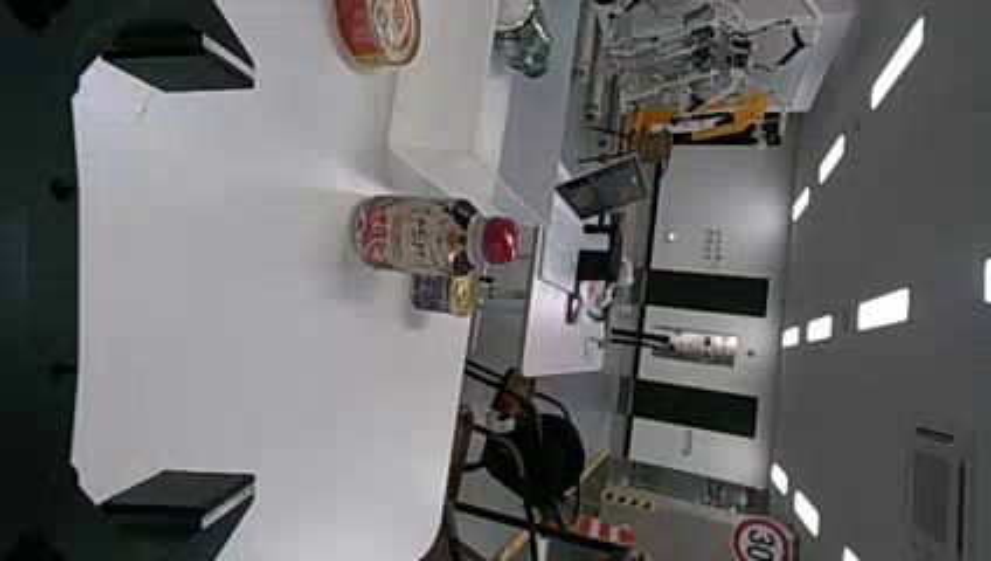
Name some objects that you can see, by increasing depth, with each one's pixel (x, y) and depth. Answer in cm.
plastic bottle with red cap: [410, 234], 40.0 cm
small yellow can: [456, 295], 51.5 cm
clear glass jar: [527, 45], 61.1 cm
laptop: [615, 185], 139.6 cm
black chair: [541, 459], 170.2 cm

